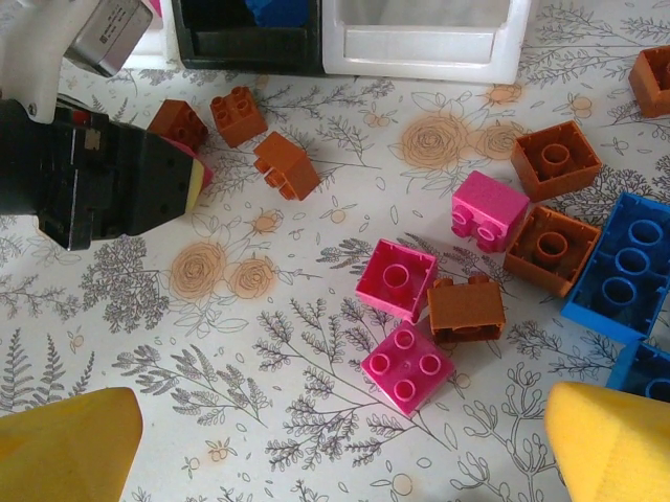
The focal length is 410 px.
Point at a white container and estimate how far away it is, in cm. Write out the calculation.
Location: (464, 41)
Opposite edges: (324, 41), (521, 41)
Size in pixels = 521 - 324 = 197 px
Real size ≈ 11.9 cm
Depth = focal length · real size / size in pixels = 410 · 11.9 / 197 = 24.8 cm
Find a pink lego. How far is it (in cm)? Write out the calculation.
Location: (487, 208)
Opposite edges: (454, 193), (513, 228)
Size in pixels = √((513 - 454)² + (228 - 193)²) = 69 px
Real size ≈ 3.3 cm
Depth = focal length · real size / size in pixels = 410 · 3.3 / 69 = 19.6 cm
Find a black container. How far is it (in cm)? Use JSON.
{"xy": [220, 37], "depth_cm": 29.4}
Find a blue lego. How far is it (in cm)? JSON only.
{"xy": [618, 297], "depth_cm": 18.3}
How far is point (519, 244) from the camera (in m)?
0.202
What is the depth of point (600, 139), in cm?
23.1
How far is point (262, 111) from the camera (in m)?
0.312
